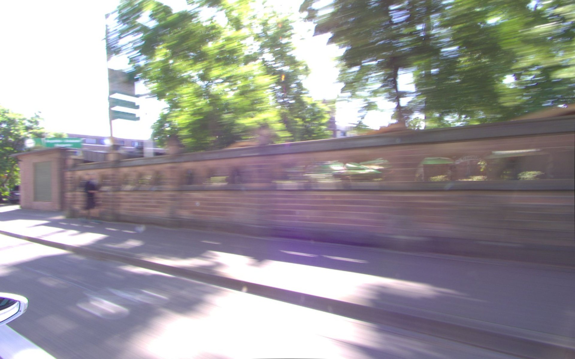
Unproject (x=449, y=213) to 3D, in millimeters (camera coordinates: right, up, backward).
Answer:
(2905, -497, -5274)

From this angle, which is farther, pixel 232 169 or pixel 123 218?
pixel 123 218

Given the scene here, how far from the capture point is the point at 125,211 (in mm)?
10844

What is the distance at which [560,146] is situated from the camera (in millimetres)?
4552

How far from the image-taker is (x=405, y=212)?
5.63 m

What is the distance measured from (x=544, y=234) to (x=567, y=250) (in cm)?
33

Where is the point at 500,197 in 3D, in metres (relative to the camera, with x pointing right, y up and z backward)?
(3.55, -0.20, -4.91)

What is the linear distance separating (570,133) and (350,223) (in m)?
3.80

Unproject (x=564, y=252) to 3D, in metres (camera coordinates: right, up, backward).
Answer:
(4.19, -0.98, -4.45)

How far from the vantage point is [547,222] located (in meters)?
4.58

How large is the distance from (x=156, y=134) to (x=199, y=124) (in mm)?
16620

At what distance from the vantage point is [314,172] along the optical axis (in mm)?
6897

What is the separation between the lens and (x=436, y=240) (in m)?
5.35

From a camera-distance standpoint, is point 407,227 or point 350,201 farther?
point 350,201

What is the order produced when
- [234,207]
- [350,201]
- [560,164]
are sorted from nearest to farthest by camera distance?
[560,164] < [350,201] < [234,207]

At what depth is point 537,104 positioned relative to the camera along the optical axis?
18693 millimetres

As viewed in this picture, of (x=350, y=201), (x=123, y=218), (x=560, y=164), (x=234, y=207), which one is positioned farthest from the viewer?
(x=123, y=218)

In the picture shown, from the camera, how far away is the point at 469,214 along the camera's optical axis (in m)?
5.13

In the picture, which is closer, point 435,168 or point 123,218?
point 435,168

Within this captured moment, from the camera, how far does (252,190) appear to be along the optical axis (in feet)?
24.8

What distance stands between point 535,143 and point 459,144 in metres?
1.05

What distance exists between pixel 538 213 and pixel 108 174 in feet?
42.0

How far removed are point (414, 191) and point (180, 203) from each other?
6.82 meters
